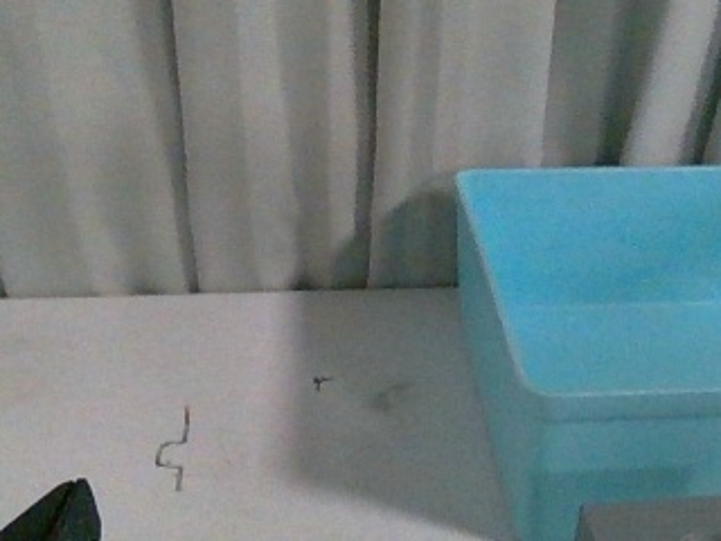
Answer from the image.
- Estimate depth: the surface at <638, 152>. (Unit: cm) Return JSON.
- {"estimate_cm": 59.7}
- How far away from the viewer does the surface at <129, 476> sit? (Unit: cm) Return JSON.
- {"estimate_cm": 47.4}
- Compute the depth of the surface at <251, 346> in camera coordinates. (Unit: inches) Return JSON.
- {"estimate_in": 22.8}
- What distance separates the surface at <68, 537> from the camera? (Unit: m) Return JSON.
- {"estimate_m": 0.091}
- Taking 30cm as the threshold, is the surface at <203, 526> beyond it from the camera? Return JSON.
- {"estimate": true}
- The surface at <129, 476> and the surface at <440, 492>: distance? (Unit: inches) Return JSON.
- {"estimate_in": 6.5}
